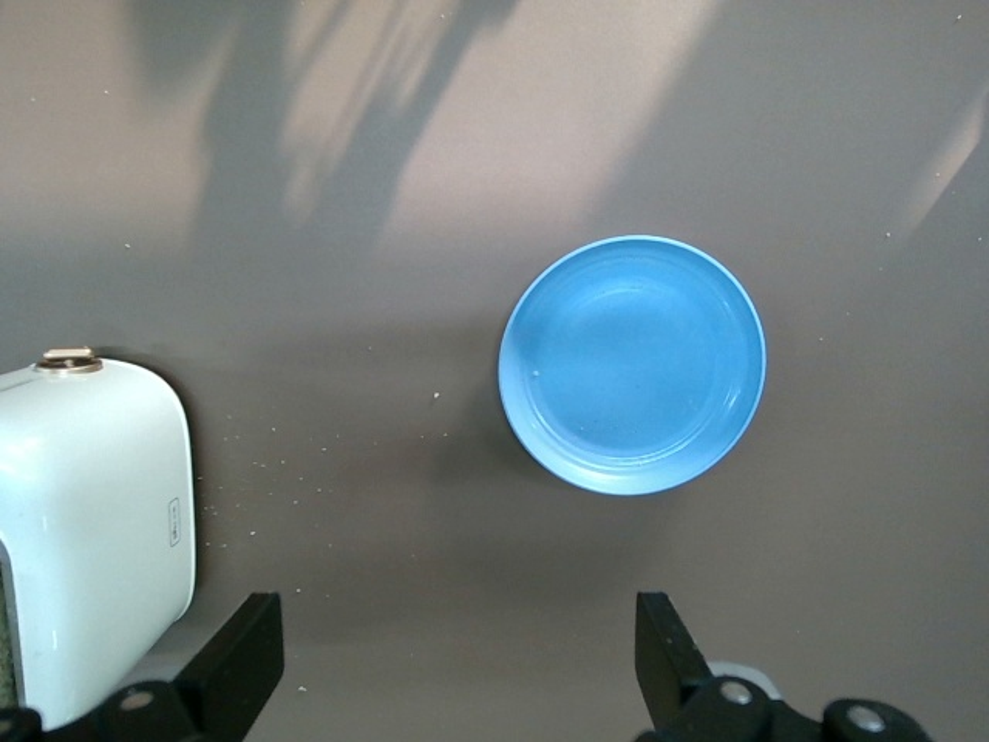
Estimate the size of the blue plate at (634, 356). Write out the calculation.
Real span ≈ 19.8 cm
Edge pixels: (499, 365), (765, 365)
Apparent span = 765 − 499 = 266 px
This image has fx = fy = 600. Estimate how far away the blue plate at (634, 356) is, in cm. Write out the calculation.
Depth = focal length × real span ÷ apparent span = 600 × 19.8 ÷ 266 = 44.7 cm
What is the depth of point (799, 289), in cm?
45.9
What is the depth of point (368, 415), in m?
0.48
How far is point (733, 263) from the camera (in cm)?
45.4
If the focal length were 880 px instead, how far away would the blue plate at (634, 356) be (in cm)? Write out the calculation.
Depth = focal length × real span ÷ apparent span = 880 × 19.8 ÷ 266 = 65.5 cm
